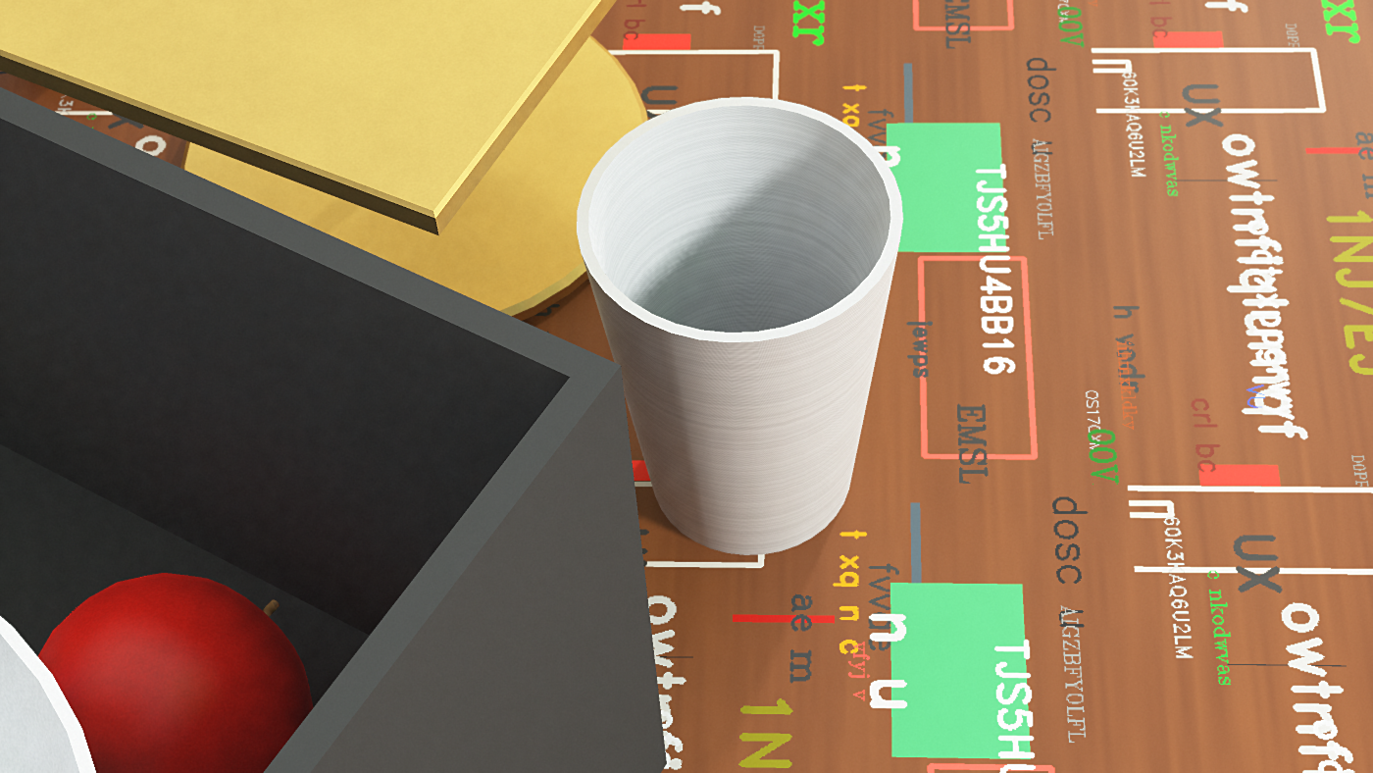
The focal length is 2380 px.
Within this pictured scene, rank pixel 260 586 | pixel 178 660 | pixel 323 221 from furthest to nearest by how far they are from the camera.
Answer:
pixel 323 221, pixel 260 586, pixel 178 660

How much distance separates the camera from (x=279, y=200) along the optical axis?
742mm

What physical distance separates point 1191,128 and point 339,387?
32.5cm

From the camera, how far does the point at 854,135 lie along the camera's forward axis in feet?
1.991

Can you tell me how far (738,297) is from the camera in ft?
2.181

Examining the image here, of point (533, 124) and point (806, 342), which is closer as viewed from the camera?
point (806, 342)

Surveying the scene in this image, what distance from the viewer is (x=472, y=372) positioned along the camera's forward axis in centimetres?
50.9

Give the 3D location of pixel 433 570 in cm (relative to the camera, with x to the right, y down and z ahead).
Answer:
(-4.9, 3.6, 46.1)

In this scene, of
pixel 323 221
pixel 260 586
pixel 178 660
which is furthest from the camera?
pixel 323 221

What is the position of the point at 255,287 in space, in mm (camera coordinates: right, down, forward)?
(-97, -22, 535)

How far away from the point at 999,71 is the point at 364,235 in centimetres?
21.2

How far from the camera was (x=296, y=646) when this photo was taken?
648 millimetres

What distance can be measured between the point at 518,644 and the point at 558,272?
23.6 cm

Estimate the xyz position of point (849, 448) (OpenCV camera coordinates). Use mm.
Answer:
(44, 17, 642)

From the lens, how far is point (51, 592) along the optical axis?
0.663 m

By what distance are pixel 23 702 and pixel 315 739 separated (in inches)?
2.92

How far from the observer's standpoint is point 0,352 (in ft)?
2.113

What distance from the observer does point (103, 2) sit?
1.911 feet

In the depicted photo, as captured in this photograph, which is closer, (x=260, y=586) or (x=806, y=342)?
(x=806, y=342)

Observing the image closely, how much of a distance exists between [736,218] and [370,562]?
0.442 feet

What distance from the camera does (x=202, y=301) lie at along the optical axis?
0.555 meters

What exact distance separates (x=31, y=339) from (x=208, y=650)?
0.110 m
